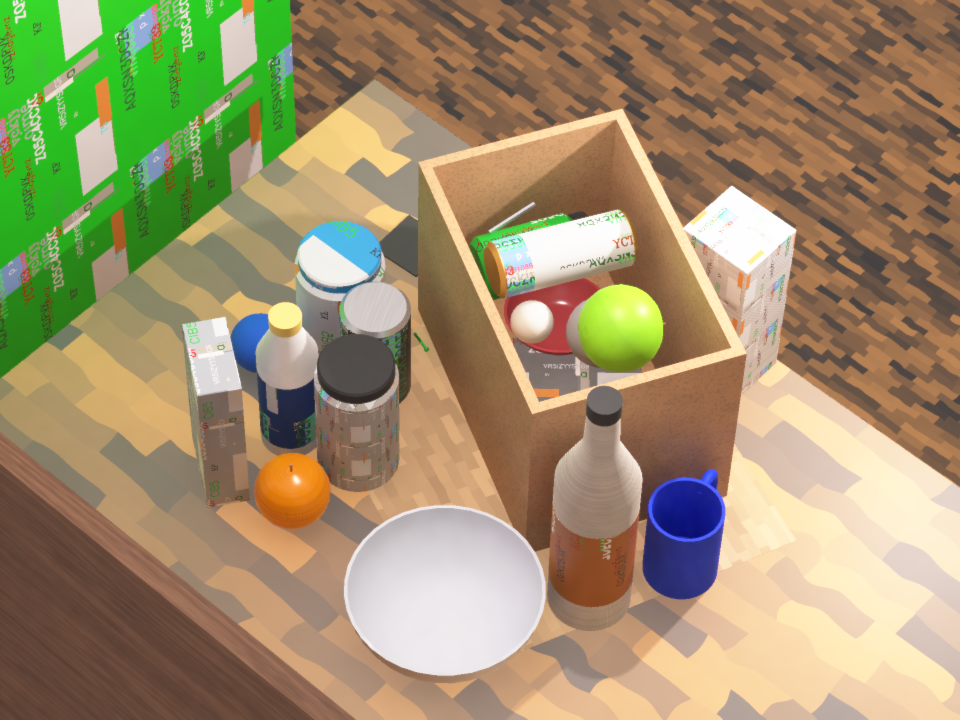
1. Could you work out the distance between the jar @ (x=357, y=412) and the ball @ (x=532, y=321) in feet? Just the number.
0.6
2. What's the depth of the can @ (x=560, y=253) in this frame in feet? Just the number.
9.5
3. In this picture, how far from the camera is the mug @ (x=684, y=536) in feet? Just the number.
9.7
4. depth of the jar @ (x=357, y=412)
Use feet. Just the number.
9.4
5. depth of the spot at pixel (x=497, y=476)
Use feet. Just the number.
9.7
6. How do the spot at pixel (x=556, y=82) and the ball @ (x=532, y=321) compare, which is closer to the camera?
ball @ (x=532, y=321)
